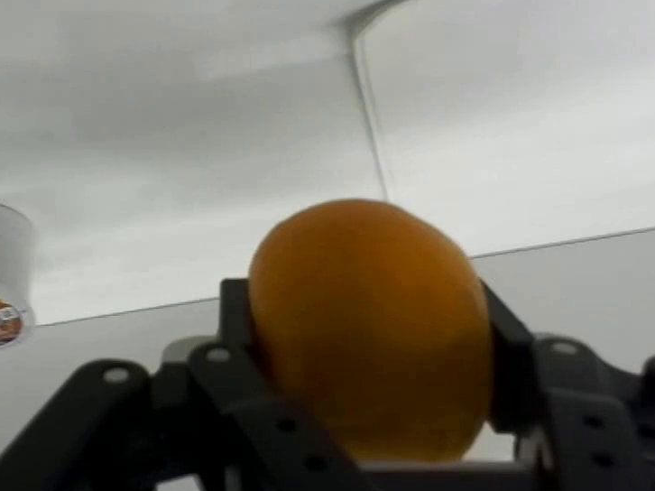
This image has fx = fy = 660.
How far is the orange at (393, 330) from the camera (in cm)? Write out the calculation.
Actual size ~ 4.9 cm
Edges: (254, 330), (490, 330)
Size in the image = 490 - 254 = 236 px
Distance from the camera = focal length * actual size / size in the image = 660 * 4.9 / 236 = 13.7 cm
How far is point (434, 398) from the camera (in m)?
0.13
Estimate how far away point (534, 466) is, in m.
0.10
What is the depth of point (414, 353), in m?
0.13
